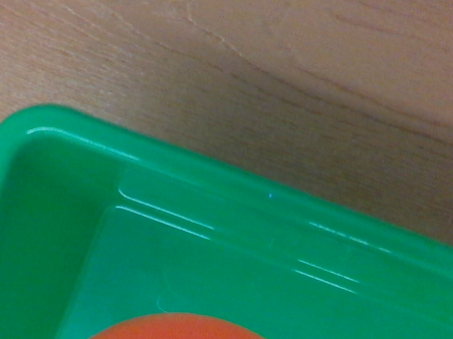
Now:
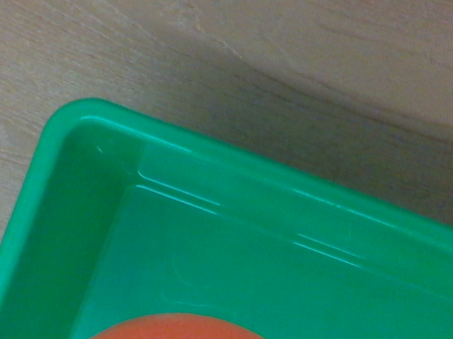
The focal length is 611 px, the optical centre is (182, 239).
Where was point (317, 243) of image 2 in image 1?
[332, 274]
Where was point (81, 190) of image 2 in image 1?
[44, 216]
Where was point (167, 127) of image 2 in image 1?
[145, 142]
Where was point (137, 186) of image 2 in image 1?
[117, 206]
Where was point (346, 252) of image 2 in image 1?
[366, 285]
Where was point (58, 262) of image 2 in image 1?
[16, 305]
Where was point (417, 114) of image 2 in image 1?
[450, 122]
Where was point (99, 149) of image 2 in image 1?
[65, 167]
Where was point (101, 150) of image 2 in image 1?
[68, 168]
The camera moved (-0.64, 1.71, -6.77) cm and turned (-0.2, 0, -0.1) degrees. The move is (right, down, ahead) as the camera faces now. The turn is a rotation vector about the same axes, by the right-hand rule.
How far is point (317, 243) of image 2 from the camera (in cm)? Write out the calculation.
Same point in image 1: (332, 274)
Lens distortion: small
Without the rotation = (332, 274) rotated by (0.2, 0, 0.1) degrees = (332, 272)
Parallax in y = 272 - 243 = 29 px
Pixels from centre = 272 - 239 = 33 px
Depth = (focal length * move down - pixels from centre * move ahead) / parallax = (611 * 1.71 - 33 * (-6.77)) / 29 = (1044.81 - (-223.41)) / 29 = 1268.22 / 29 = 43.7 cm
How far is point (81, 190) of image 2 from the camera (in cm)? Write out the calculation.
Same point in image 1: (44, 216)
Lens distortion: small
Without the rotation = (44, 216) rotated by (0.2, 0, 0.1) degrees = (44, 214)
Parallax in x = 44 - 81 = -37 px
Pixels from centre = 44 - 182 = -138 px
Depth = (focal length * move right - pixels from centre * move ahead) / parallax = (611 * (-0.64) - (-138) * (-6.77)) / (-37) = (-391.04 - 934.26) / (-37) = -1325.3 / (-37) = 35.8 cm
